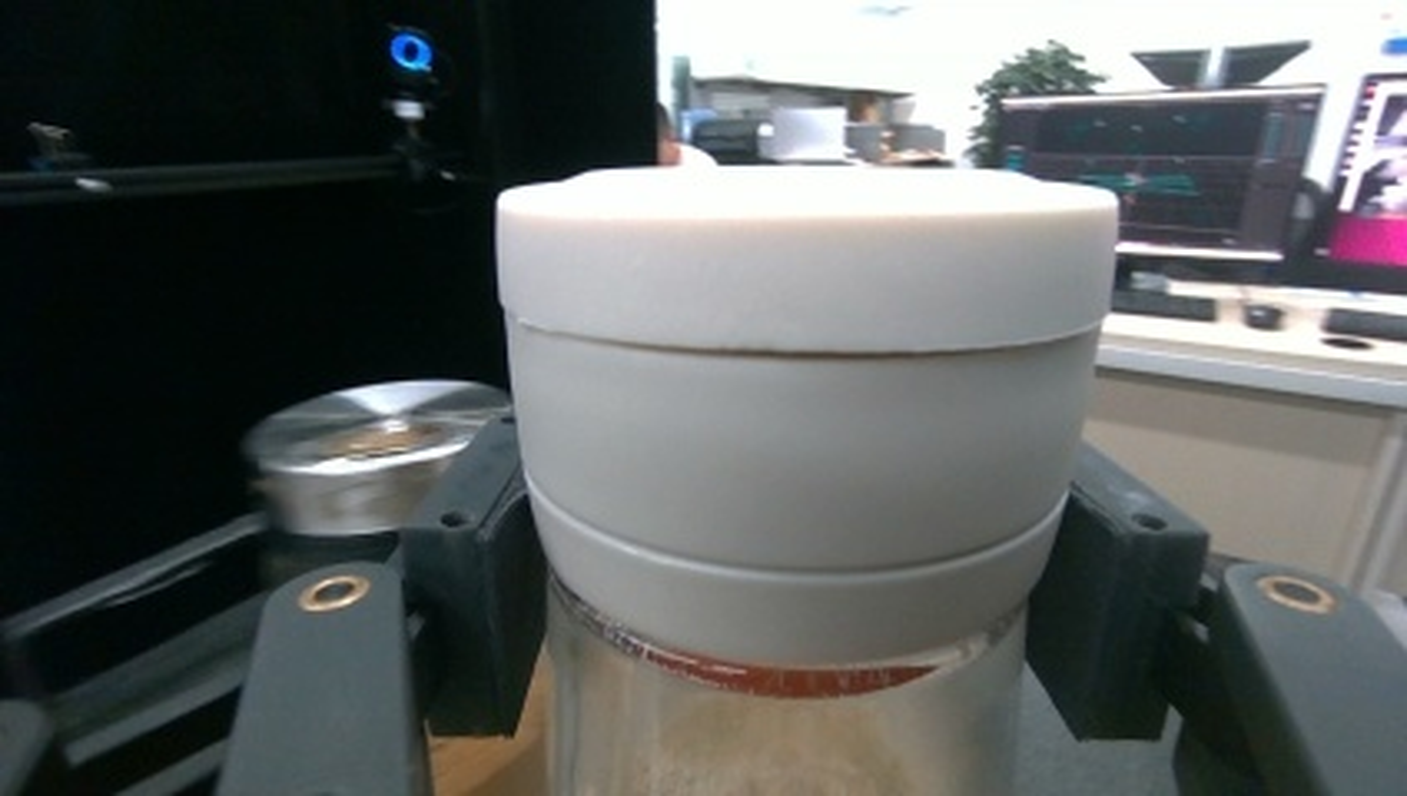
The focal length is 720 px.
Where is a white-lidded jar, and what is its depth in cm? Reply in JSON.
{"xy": [804, 333], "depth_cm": 5.6}
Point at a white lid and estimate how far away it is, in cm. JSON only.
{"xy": [741, 257], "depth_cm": 5.5}
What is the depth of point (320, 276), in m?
1.226
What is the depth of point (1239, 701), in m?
0.061
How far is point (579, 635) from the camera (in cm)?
7.7
